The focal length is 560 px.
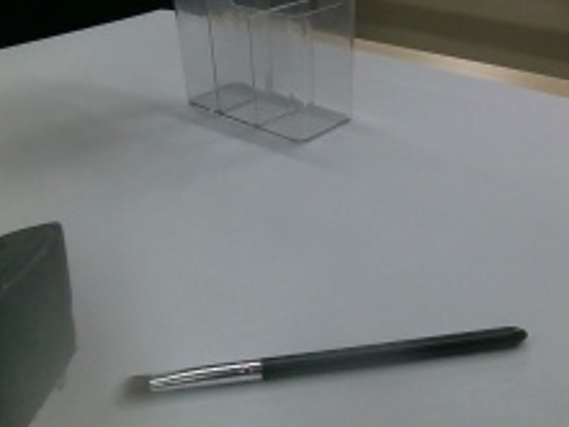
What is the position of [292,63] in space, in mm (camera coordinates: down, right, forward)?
(-95, 5, 351)

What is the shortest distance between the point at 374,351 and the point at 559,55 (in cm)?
148.9

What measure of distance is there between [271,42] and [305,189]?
97 millimetres

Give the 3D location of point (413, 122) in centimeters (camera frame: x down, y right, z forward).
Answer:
(-6.6, 9.2, 40.0)

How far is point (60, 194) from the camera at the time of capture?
1.091ft

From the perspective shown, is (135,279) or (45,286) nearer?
(45,286)

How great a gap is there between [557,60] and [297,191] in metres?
1.392

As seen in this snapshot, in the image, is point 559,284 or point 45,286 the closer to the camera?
point 45,286

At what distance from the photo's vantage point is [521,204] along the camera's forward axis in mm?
302

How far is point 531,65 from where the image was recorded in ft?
4.935

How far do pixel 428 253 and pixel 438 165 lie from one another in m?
0.091

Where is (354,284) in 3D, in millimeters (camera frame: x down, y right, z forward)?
(32, 31, 252)

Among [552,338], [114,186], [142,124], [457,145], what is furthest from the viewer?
[142,124]

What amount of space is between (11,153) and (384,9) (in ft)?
4.995

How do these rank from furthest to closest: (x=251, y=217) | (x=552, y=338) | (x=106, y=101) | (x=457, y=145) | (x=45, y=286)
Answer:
(x=106, y=101) → (x=457, y=145) → (x=251, y=217) → (x=552, y=338) → (x=45, y=286)

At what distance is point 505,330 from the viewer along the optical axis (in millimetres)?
215

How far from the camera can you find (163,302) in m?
0.248

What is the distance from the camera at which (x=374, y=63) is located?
20.19 inches

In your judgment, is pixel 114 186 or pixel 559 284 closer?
pixel 559 284

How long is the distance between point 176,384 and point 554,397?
0.134 metres

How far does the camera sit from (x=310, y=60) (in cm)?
35.7

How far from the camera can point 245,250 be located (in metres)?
0.277

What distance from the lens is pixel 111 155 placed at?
374 mm
